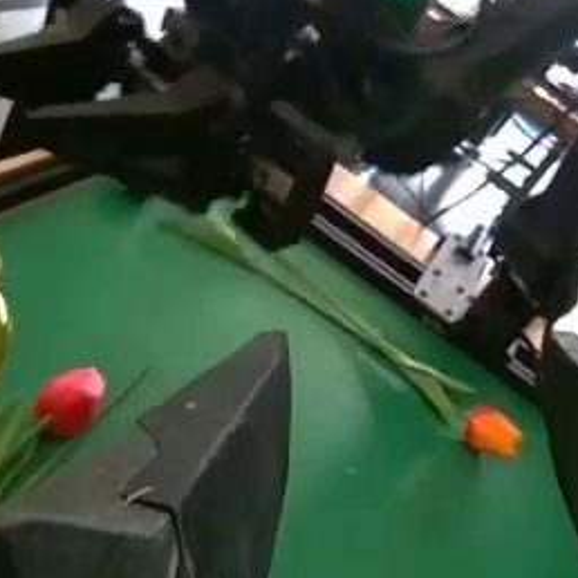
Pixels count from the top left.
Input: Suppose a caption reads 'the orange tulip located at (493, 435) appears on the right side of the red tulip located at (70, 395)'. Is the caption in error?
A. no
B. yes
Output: A
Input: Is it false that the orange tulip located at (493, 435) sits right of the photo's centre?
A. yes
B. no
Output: B
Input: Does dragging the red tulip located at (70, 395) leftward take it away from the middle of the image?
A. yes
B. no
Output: A
